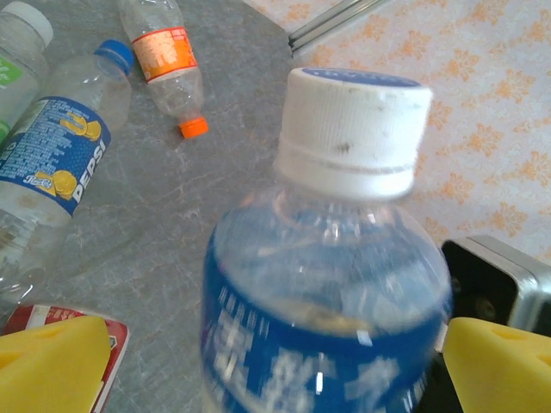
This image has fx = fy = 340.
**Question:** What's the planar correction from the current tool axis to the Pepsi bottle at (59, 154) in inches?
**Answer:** 5.7 inches to the left, then 0.2 inches up

